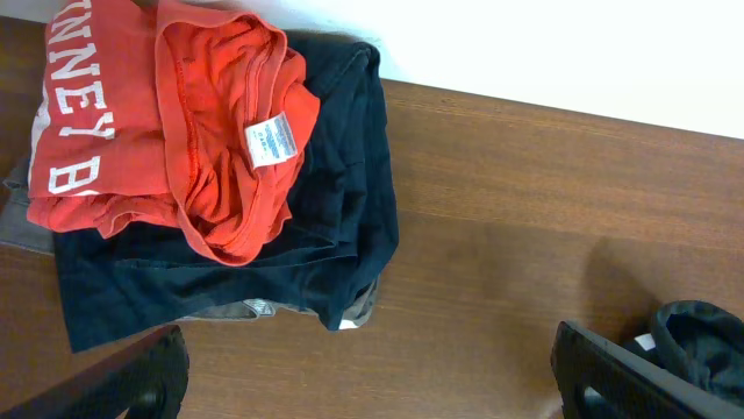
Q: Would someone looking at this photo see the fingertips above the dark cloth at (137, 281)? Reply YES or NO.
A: NO
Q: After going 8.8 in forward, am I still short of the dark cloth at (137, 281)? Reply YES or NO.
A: NO
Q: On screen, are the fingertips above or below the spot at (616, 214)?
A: below
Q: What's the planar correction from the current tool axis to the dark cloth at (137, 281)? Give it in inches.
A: 7.5 in to the left, 4.4 in down
